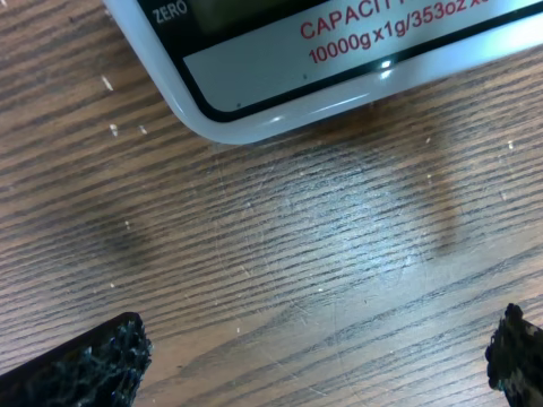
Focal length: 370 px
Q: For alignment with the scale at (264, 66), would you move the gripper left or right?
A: left
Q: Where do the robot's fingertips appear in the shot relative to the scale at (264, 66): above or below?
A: below
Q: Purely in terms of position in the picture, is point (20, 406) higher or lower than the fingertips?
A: lower
